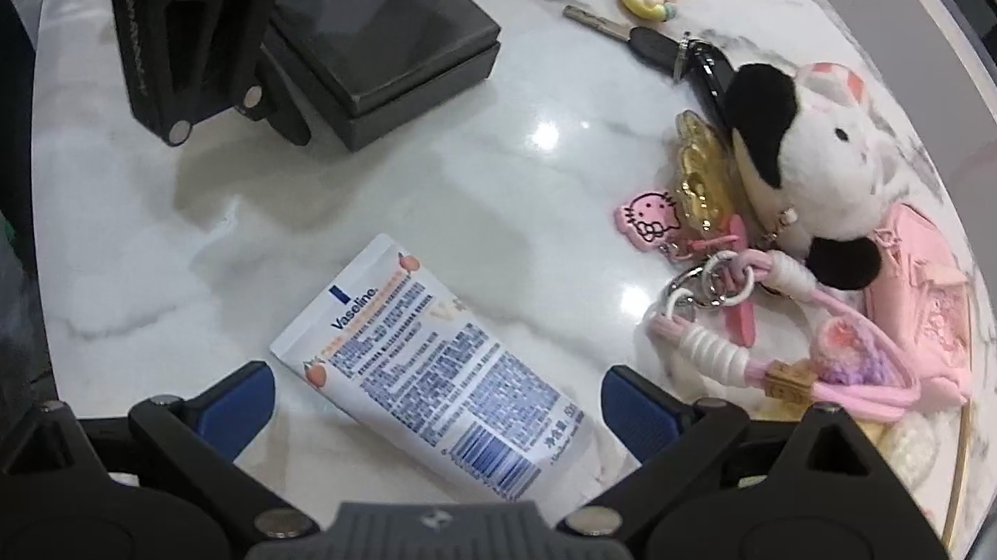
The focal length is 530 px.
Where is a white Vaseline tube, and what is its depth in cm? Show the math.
Location: (442, 376)
Edge pixels: (406, 452), (502, 343)
Apparent span = sqrt((502 - 406)^2 + (452 - 343)^2) = 145 px
Actual span: about 4.6 cm
Depth = focal length * actual span / apparent span = 530 * 4.6 / 145 = 16.8 cm
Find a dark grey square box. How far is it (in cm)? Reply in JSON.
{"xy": [382, 41], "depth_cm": 18.1}
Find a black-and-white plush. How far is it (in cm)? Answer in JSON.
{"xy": [810, 143], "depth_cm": 17.2}
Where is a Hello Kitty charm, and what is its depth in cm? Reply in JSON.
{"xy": [651, 217], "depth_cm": 20.9}
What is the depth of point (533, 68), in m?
0.234
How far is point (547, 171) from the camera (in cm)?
21.3
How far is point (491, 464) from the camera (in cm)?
14.4
